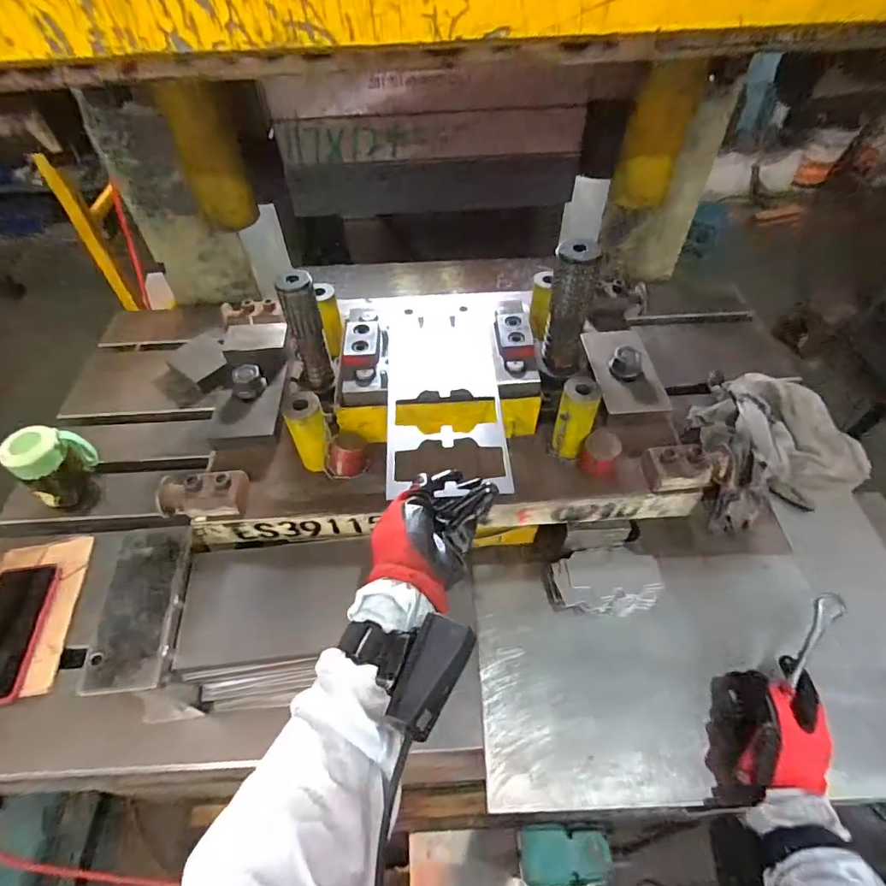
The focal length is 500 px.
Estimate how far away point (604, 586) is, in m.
0.592
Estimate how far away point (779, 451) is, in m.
0.679
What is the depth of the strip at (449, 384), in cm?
55.2
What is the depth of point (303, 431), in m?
0.539
